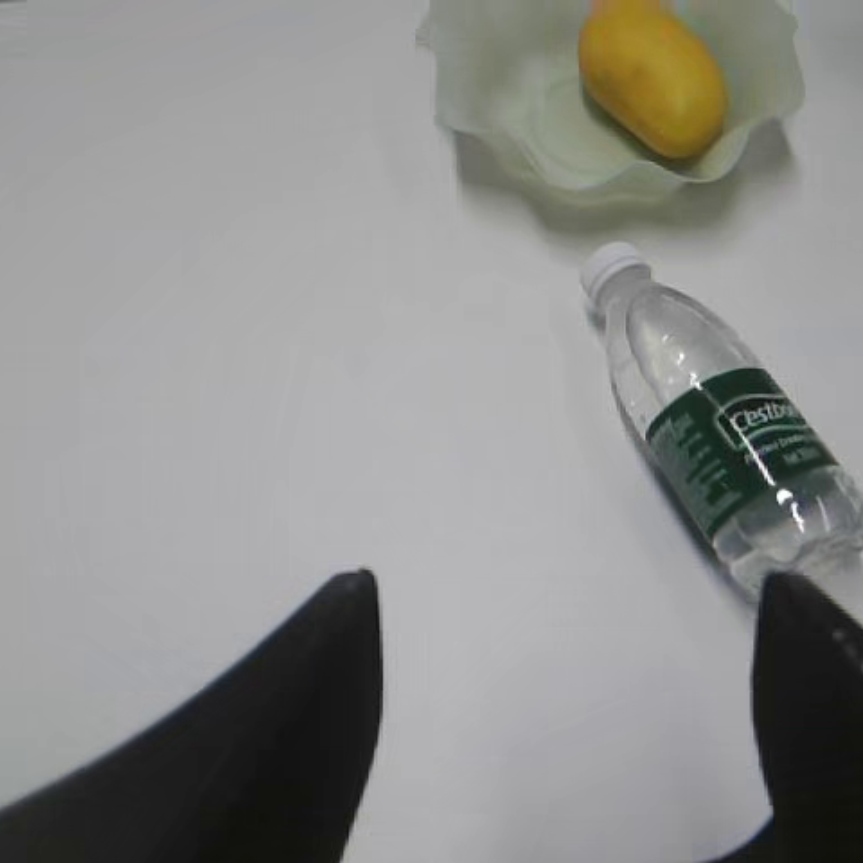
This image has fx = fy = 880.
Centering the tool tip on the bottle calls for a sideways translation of 70mm right.
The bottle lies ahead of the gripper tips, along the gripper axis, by 221mm.
